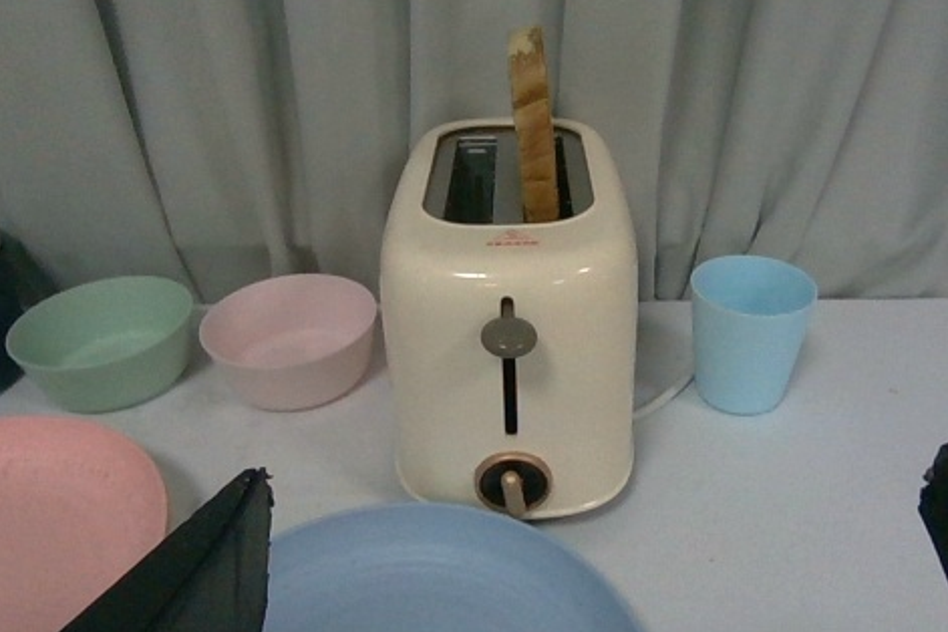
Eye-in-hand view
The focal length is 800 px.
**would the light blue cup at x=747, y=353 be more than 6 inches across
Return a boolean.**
False

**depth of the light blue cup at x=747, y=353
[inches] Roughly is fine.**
19

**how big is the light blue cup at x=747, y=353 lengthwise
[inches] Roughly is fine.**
4

